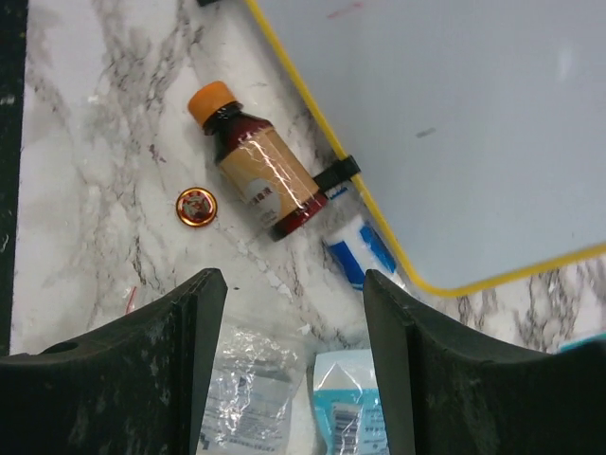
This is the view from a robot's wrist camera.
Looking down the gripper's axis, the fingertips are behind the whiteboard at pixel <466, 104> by 0.099m.
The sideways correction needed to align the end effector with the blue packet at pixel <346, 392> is 0.032m right.
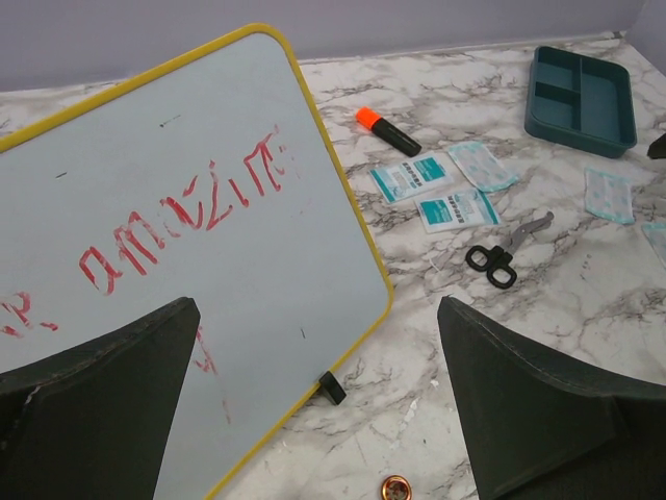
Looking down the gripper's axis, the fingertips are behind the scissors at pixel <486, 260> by 0.222m.
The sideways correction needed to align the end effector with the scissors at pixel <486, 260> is 0.184m right.
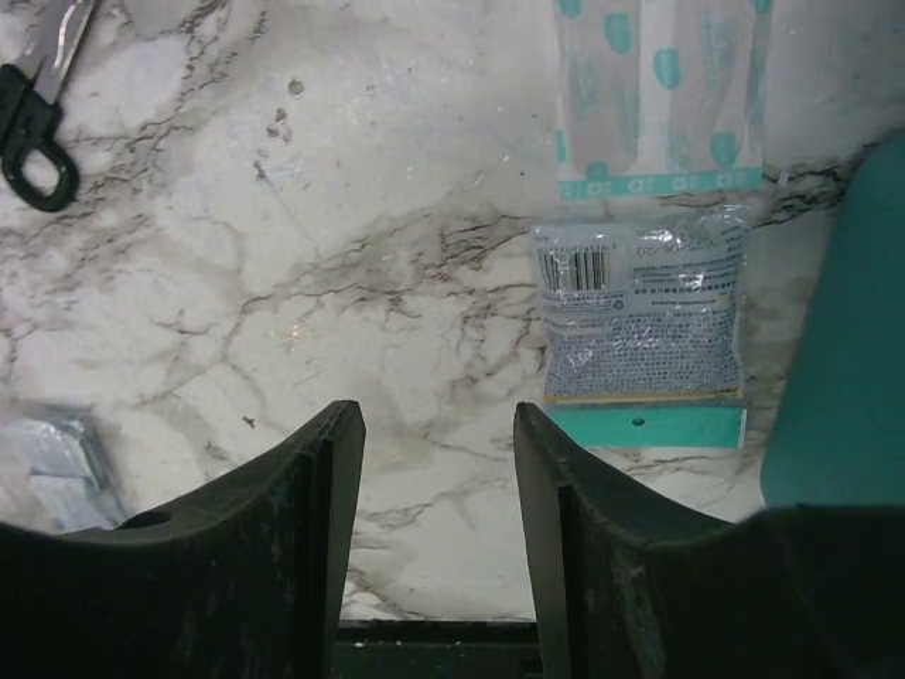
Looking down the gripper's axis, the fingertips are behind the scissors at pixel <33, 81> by 0.137m.
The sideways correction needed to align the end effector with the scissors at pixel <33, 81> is 0.160m left.
